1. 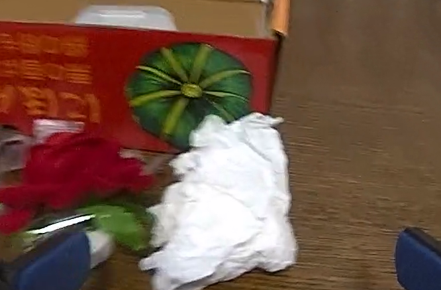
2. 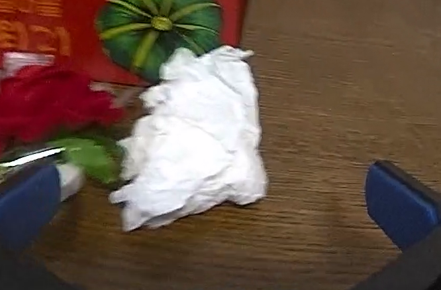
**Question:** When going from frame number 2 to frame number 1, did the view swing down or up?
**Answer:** Up

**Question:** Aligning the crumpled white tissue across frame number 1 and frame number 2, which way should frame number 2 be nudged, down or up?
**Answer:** Down

